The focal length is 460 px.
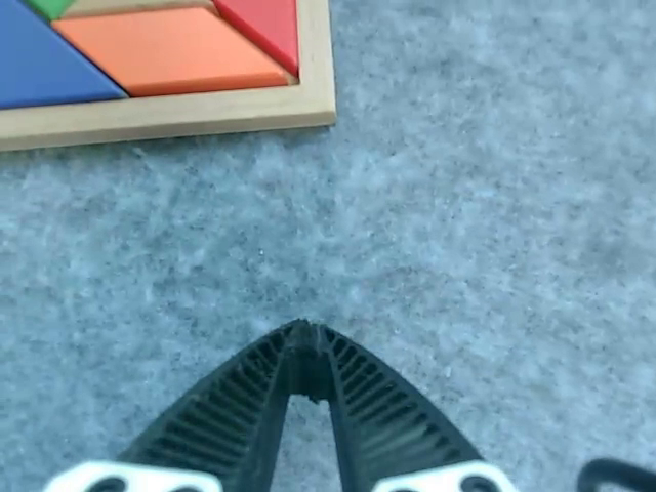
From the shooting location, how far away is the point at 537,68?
0.475 ft

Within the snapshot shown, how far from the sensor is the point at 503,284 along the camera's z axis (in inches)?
5.32

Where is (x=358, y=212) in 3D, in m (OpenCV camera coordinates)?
(0.005, -0.010, 0.139)

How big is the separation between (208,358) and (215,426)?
4.9 centimetres

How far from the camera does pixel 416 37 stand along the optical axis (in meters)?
0.15

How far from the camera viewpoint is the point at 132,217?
141 millimetres

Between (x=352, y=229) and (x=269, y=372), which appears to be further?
(x=352, y=229)

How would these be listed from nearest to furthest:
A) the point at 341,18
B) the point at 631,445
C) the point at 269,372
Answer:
1. the point at 269,372
2. the point at 631,445
3. the point at 341,18

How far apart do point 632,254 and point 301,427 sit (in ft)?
0.35

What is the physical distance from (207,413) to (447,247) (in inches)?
3.19

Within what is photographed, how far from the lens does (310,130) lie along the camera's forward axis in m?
0.14

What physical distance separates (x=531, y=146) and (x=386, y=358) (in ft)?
0.25

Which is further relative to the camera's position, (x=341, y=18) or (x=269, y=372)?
(x=341, y=18)

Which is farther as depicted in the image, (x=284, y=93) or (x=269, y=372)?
(x=284, y=93)

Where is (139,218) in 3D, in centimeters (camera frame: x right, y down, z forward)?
(-6.1, -0.8, 14.1)

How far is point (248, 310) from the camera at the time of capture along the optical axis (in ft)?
0.45

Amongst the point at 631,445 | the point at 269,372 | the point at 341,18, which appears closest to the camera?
the point at 269,372

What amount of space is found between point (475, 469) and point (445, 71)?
11.5cm

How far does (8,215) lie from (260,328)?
3.37 inches

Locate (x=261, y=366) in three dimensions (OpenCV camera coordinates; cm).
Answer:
(-1.8, 2.8, 10.6)

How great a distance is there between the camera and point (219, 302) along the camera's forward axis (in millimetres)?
136

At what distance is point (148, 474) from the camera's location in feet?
0.24

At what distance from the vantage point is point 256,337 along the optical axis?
13.4 centimetres
